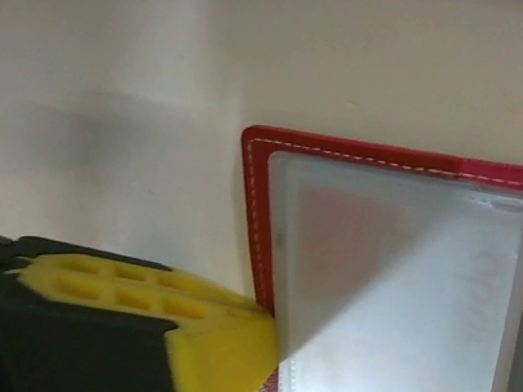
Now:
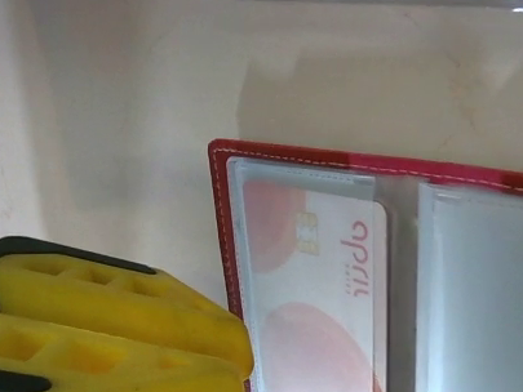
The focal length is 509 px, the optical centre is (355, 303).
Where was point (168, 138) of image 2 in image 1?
[171, 114]
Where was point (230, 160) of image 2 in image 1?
[276, 155]
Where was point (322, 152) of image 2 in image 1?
[433, 158]
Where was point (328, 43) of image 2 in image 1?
[467, 13]
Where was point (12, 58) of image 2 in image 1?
out of view
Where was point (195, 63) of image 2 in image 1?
[228, 20]
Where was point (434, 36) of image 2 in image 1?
out of view
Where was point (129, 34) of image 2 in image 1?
out of view
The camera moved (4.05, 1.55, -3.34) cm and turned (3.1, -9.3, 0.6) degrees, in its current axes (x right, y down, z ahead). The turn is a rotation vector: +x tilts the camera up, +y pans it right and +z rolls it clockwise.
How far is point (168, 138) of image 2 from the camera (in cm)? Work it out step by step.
In image 1: (171, 114)
Lens distortion: small
With the camera's turn undone = (171, 114) rotated by (-3.1, 9.3, -0.6) degrees = (261, 154)
Shift in x = 261 − 168 = 93 px
Pixels from centre = 261 − 355 = -94 px
Depth = (focal length × move right − pixels from centre × move ahead) ÷ shift = (509 × 4.05 − (-94) × (-3.34)) ÷ 93 = (2061.45 − 313.96) ÷ 93 = 1747.49 ÷ 93 = 18.8 cm
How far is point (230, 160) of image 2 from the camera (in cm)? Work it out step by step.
In image 1: (276, 155)
Lens distortion: small
With the camera's turn undone = (276, 155) rotated by (-3.1, 9.3, -0.6) degrees = (358, 186)
Shift in x = 358 − 230 = 128 px
Pixels from centre = 358 − 355 = 3 px
Depth = (focal length × move right − pixels from centre × move ahead) ÷ shift = (509 × 4.05 − 3 × (-3.34)) ÷ 128 = (2061.45 − (-10.02)) ÷ 128 = 2071.47 ÷ 128 = 16.2 cm
